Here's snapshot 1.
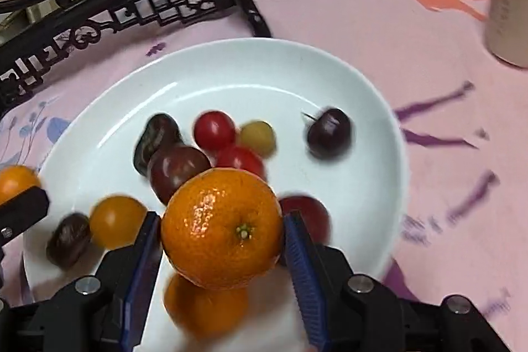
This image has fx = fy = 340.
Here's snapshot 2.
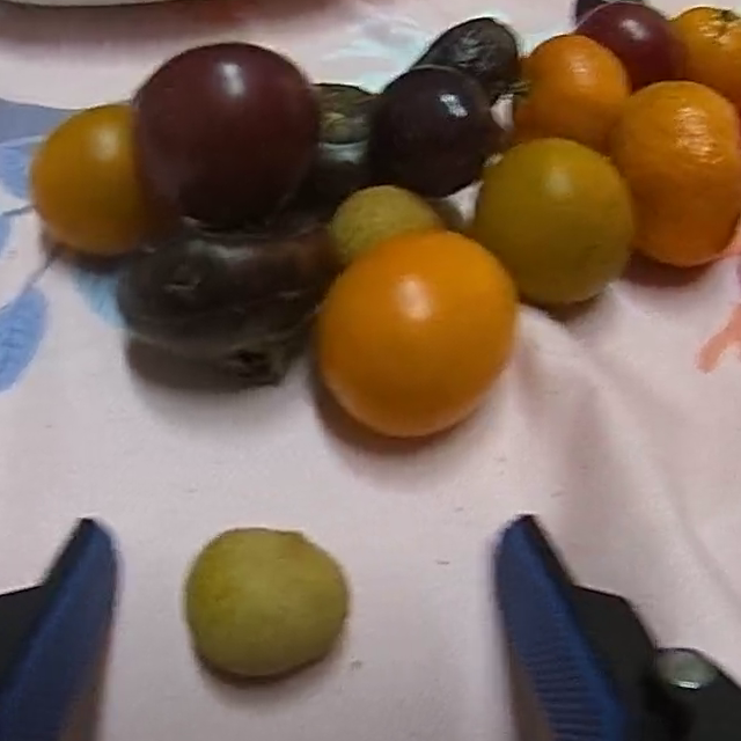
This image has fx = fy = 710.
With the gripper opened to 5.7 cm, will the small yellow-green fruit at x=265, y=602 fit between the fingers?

yes

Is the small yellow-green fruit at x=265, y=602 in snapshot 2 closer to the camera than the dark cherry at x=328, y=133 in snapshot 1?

yes

